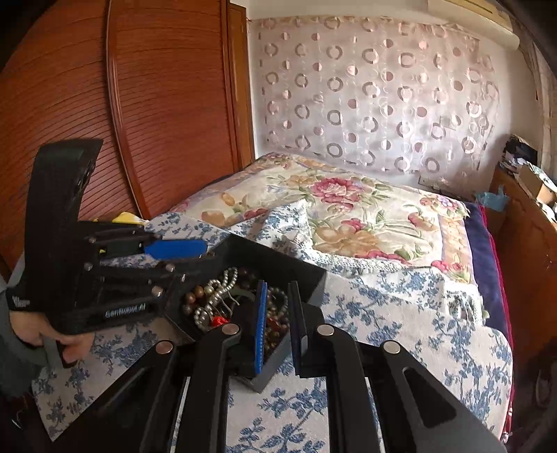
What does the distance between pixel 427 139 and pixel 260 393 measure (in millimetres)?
2019

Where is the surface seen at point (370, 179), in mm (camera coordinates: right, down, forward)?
(546, -328, 1154)

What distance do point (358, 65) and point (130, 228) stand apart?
1997 mm

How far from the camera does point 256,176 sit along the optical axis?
1.14 metres

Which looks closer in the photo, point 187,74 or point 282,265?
point 282,265

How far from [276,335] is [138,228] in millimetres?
161

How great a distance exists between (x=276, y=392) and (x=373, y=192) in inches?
42.61

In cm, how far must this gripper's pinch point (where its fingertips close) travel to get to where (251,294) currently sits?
10.5

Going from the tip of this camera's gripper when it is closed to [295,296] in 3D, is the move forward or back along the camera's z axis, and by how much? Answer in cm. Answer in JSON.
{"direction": "back", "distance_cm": 2.4}

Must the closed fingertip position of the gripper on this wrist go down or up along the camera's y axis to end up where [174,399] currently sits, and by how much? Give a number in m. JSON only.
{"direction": "down", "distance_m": 0.019}

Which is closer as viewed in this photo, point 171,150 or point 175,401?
point 175,401

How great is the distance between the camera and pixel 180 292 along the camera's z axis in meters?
0.21

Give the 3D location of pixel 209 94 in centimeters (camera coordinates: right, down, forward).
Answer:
(-37.4, -77.1, 94.6)

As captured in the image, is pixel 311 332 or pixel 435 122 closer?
pixel 311 332

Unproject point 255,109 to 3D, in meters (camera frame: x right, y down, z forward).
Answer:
(-0.243, -1.343, 2.015)

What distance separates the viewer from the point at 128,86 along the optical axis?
0.55m

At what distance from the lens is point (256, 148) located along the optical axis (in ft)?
7.52

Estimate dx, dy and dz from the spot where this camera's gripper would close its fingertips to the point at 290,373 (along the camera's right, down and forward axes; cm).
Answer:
(1.2, 9.6, 4.6)

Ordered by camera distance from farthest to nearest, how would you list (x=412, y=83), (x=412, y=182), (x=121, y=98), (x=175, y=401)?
(x=412, y=182)
(x=412, y=83)
(x=121, y=98)
(x=175, y=401)

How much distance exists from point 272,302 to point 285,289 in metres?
0.02

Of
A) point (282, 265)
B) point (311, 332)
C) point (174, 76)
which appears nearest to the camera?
point (311, 332)

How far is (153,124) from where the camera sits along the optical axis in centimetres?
74.4

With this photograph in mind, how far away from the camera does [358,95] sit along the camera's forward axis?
1.47 m

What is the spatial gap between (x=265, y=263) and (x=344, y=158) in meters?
1.93

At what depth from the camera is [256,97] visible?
1.92 metres

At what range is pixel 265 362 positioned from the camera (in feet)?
0.44

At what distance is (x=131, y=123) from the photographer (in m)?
0.64
